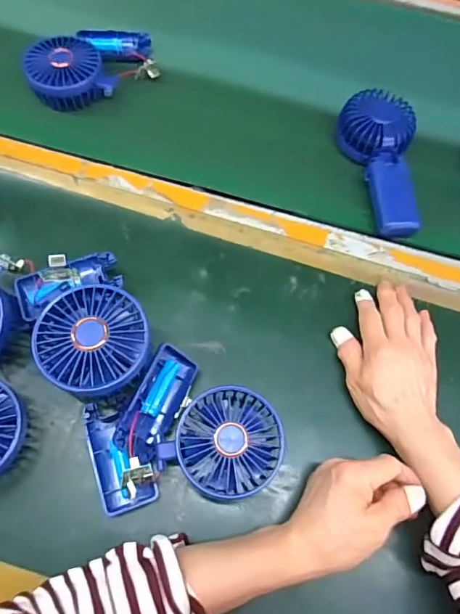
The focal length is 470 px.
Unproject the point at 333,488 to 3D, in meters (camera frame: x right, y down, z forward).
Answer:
(0.075, 0.131, 0.343)

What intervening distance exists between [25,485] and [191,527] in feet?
0.47

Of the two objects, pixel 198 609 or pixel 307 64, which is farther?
pixel 307 64

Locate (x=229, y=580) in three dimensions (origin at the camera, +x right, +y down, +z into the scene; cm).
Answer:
(0.0, 18.7, 32.3)

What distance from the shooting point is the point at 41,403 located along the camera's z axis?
42.9 centimetres

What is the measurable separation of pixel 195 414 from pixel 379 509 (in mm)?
162

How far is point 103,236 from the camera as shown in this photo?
19.41 inches

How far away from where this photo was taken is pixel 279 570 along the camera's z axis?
32.7cm

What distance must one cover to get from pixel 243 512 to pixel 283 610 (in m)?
0.08

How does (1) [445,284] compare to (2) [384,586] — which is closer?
(2) [384,586]

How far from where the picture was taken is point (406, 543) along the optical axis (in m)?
0.40

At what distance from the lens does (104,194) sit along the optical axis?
0.51 m

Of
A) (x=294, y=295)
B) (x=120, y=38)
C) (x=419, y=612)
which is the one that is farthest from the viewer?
(x=120, y=38)

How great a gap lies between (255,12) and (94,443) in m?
0.78

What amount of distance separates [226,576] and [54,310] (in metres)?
0.23

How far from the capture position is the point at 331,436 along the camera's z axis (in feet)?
1.40

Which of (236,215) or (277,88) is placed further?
(277,88)

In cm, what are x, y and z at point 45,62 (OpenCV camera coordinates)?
(-21.3, -28.2, 54.8)

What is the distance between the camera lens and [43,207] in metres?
0.50

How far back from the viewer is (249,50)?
2.898 ft

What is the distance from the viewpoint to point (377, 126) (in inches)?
20.85

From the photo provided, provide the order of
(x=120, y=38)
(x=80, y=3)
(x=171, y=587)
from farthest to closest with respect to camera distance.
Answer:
(x=80, y=3) → (x=120, y=38) → (x=171, y=587)

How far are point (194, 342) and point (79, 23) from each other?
0.72m
